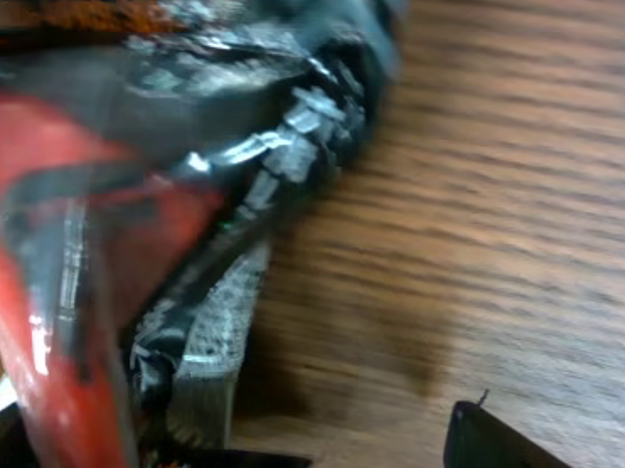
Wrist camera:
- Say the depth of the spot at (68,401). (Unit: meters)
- Looks like 0.070 meters.
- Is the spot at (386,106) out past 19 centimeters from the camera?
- no
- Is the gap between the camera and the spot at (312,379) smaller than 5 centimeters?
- no
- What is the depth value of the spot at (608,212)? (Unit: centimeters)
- I'd say 8.9 centimeters.
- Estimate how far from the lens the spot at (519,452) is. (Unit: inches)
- Roughly 3.0 inches from the viewpoint.
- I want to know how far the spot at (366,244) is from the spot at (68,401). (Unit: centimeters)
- It comes to 5.2 centimeters.
